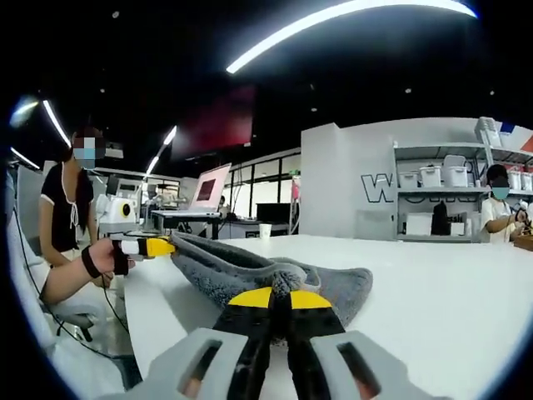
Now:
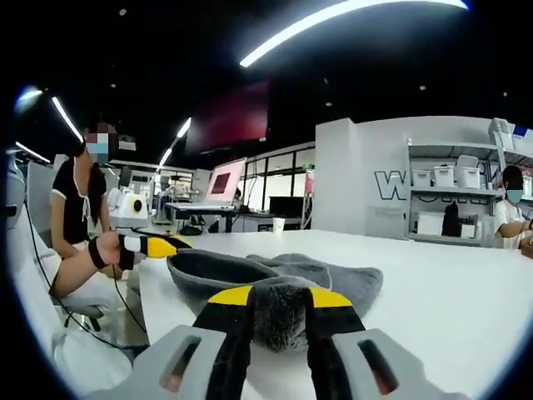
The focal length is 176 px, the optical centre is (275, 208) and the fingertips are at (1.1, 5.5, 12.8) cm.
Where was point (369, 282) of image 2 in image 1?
[358, 283]
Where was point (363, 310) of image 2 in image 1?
[353, 312]
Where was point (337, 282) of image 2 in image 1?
[326, 284]
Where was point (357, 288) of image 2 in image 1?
[346, 290]
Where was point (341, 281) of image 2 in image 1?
[330, 283]
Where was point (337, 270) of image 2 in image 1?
[326, 272]
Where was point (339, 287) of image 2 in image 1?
[327, 289]
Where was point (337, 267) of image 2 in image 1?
[326, 270]
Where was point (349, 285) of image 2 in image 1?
[338, 287]
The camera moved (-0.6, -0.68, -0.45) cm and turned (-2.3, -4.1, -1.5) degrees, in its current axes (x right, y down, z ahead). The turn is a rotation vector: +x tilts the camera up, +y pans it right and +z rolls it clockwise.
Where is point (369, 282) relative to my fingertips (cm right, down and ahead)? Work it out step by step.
Match in image 1: (358, 283)
Lens distortion: too large to triangulate
Depth by eye ≈ 25.4 cm
Right of the camera ≈ 16.1 cm
Down from the camera ≈ 12.7 cm
Offset = (right, down, depth) - fingertips = (16.1, 12.7, 25.4) - (1.1, 5.5, 12.8) = (15.0, 7.2, 12.6) cm
Between the fingers? no
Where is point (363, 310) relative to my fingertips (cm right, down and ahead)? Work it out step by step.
Match in image 1: (353, 312)
Lens distortion: too large to triangulate
Depth by eye ≈ 19.2 cm
Right of the camera ≈ 12.1 cm
Down from the camera ≈ 14.1 cm
Offset = (right, down, depth) - fingertips = (12.1, 14.1, 19.2) - (1.1, 5.5, 12.8) = (11.0, 8.6, 6.4) cm
Between the fingers? no
